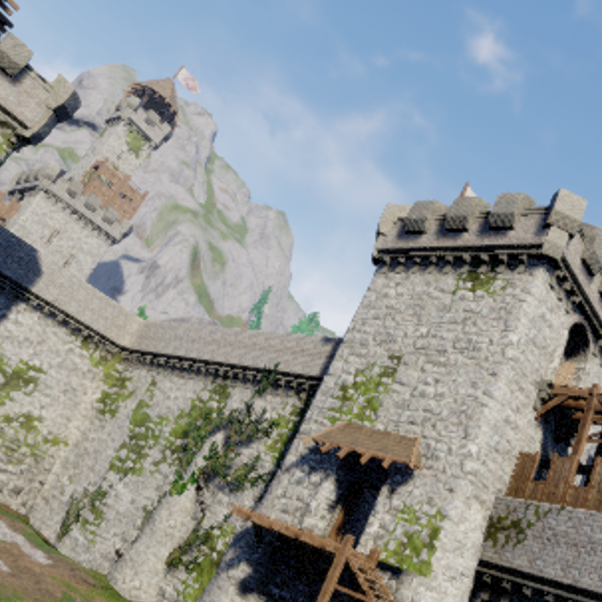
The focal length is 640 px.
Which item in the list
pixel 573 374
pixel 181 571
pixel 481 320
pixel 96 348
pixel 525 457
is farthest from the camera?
pixel 96 348

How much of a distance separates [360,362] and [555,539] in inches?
489

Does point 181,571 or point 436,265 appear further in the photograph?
point 181,571

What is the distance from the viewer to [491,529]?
75.8 feet

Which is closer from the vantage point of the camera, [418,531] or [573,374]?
[418,531]

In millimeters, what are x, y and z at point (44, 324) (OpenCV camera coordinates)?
(-16999, 1883, 48615)

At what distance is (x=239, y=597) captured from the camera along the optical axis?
26429 mm

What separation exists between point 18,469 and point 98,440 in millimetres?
5180

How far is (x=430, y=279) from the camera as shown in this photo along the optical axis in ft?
99.0

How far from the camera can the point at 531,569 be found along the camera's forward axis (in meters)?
20.6

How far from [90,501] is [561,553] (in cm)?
3209

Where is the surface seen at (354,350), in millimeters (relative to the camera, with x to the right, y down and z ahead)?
(2806, 2467, 30740)

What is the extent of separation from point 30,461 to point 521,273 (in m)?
36.8

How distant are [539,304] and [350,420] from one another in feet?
32.0

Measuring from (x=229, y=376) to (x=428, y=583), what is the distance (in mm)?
22198

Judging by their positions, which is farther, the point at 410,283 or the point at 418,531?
the point at 410,283

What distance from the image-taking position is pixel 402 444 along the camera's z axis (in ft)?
82.5

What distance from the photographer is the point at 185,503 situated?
36503 millimetres

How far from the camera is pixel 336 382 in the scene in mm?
30279

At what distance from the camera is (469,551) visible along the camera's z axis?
71.5 feet

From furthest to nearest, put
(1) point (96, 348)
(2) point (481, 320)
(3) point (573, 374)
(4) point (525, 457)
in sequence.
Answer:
(1) point (96, 348) > (3) point (573, 374) > (2) point (481, 320) > (4) point (525, 457)

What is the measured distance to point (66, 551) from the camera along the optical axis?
138 feet

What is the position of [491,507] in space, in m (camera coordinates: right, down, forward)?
(7.57, 8.19, 23.69)
